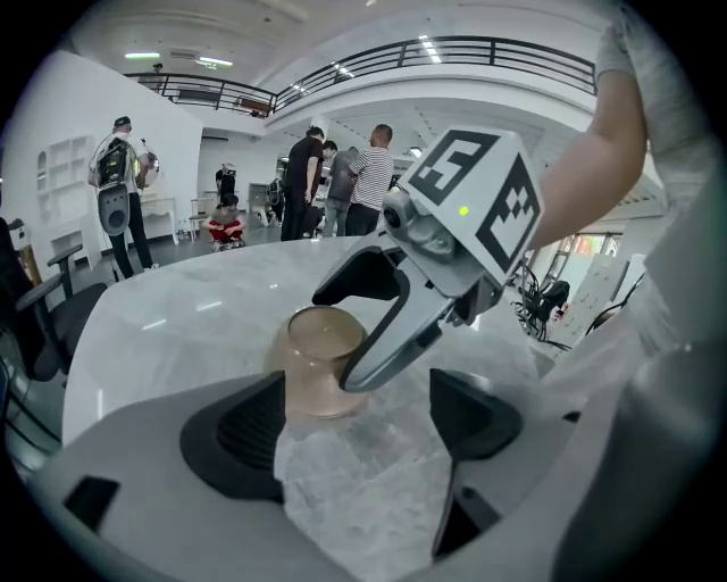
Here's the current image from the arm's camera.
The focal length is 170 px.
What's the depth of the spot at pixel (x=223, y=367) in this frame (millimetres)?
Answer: 129 millimetres.
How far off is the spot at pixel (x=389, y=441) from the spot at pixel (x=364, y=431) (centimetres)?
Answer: 2.2 centimetres.
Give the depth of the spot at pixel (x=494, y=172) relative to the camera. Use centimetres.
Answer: 6.9 centimetres.
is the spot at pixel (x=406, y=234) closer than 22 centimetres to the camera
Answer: Yes.
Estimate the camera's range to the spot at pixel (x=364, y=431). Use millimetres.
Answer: 116 millimetres.
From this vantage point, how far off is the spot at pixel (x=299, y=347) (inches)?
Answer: 4.5 inches.
